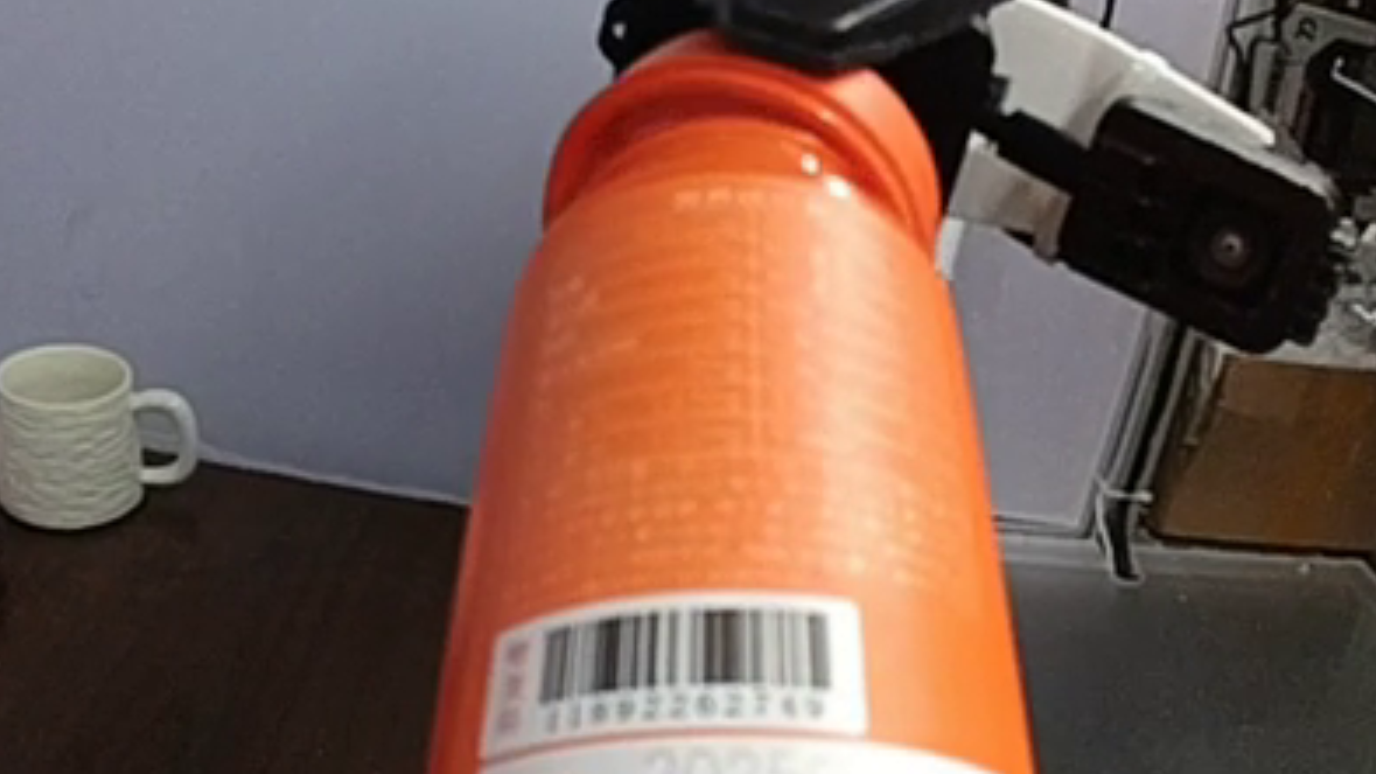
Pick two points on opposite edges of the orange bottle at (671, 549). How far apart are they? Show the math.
True size ≈ 4.5 cm
Endpoints: (467, 549), (996, 549)
Size in the image = 996 − 467 = 529 px
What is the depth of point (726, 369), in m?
0.097
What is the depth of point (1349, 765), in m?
0.595
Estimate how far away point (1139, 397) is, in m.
0.809
